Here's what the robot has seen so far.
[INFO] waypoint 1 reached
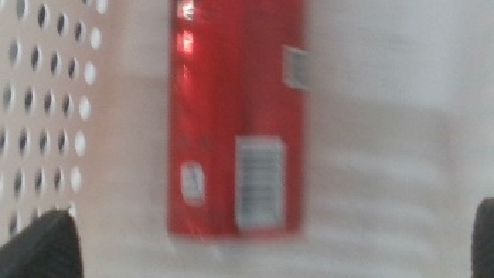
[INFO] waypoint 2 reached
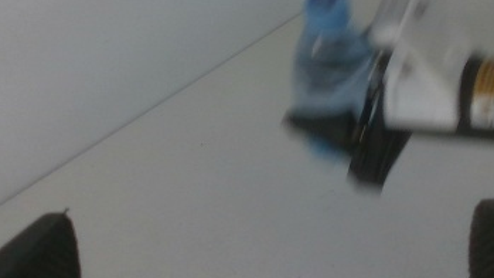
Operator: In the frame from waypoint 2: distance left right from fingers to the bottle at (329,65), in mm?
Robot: It's 45 mm right.
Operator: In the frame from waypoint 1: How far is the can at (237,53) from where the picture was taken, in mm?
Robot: It's roughly 235 mm from the lens.
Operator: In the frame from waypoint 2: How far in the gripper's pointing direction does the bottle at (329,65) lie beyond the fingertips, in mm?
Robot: Roughly 293 mm ahead of the tips.
